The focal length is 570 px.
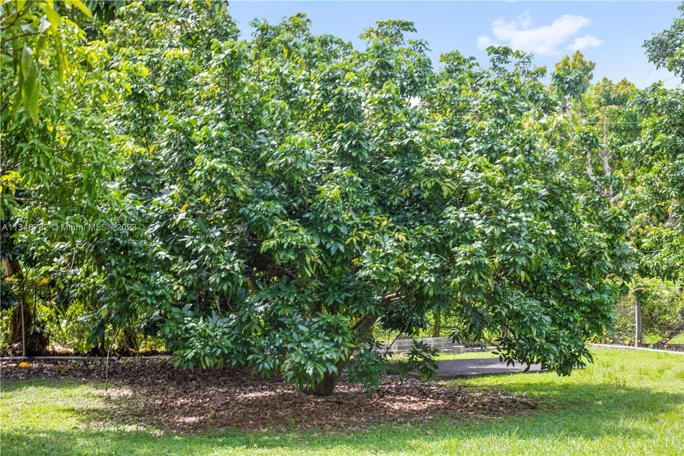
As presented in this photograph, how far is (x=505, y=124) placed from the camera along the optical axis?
8227mm

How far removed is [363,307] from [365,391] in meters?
3.43

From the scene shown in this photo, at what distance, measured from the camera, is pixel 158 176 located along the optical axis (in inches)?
283

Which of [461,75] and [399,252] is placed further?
[461,75]

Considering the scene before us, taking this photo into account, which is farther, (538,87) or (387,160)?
(538,87)

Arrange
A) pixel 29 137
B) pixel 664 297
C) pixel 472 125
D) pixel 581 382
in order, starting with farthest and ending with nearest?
pixel 664 297, pixel 581 382, pixel 472 125, pixel 29 137

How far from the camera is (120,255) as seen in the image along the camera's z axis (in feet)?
20.4

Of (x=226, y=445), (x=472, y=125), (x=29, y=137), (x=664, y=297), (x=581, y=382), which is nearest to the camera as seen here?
(x=29, y=137)

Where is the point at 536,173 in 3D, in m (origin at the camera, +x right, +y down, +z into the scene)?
(2.78, -0.78, 8.23)

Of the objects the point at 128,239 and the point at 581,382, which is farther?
the point at 581,382

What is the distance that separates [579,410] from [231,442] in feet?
16.1

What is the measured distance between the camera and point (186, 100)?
7.21 m

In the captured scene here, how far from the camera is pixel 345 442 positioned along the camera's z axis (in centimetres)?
627

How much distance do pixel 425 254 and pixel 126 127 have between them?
4.14m

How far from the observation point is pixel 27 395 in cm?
887

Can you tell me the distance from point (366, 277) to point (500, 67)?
465 cm

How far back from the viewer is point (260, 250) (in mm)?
6168

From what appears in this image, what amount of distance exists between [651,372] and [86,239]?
10555 mm

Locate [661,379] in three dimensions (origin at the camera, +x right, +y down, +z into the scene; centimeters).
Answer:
(593, 281, 1068)

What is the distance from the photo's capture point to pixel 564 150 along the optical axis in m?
8.55

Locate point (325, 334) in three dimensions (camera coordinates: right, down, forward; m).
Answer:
(-0.18, 1.19, 6.43)

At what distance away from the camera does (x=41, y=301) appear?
1252 centimetres

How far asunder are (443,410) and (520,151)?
3779mm
